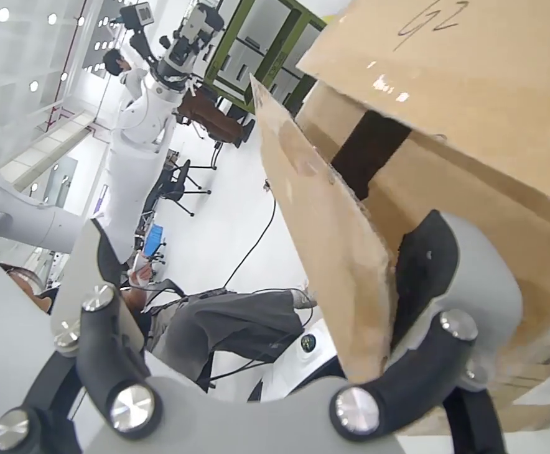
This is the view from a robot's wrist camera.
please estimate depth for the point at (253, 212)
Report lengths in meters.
Roughly 2.311 meters from the viewpoint.
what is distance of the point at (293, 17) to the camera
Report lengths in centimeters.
Around 163.6 centimeters.
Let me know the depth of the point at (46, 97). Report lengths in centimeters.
524.6 centimeters, roughly.
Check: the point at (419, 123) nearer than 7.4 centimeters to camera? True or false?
False.
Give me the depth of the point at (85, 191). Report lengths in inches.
Roughly 213.8 inches from the viewpoint.
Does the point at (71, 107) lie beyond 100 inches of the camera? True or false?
True.
